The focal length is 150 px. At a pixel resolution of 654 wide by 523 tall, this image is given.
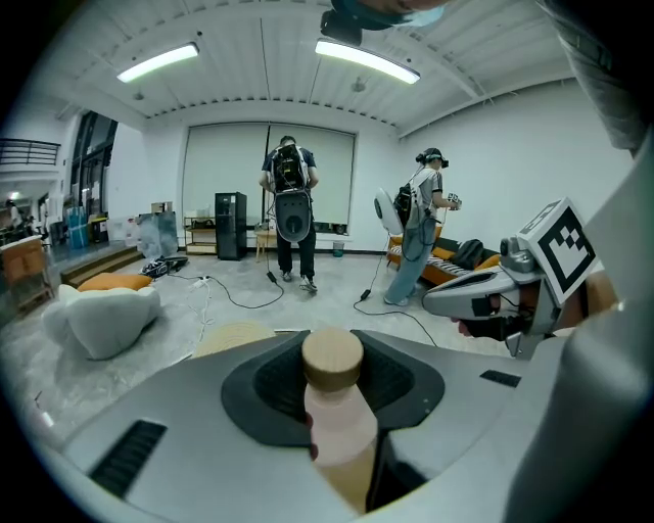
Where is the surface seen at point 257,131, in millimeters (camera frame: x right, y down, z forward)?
(-1369, -2538, 2417)

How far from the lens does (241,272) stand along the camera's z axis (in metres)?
1.924

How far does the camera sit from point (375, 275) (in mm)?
2239

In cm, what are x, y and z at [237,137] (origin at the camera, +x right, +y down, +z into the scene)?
(-175.3, -240.9, 235.8)

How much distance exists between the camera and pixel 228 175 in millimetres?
2548

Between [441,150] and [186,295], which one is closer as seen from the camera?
[186,295]

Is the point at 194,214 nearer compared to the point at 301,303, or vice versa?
the point at 301,303

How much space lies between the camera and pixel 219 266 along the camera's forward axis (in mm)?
2023

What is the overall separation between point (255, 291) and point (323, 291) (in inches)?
27.84

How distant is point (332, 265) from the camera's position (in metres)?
2.543

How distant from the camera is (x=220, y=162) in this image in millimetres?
2428

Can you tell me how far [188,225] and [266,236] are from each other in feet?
6.337

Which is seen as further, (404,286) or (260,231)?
(260,231)

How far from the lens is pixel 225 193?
2.019 metres

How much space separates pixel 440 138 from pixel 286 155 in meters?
2.762

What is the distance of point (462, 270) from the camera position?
1432 millimetres

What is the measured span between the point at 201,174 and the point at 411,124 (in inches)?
172.01

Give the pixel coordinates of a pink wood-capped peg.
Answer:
(334,399)
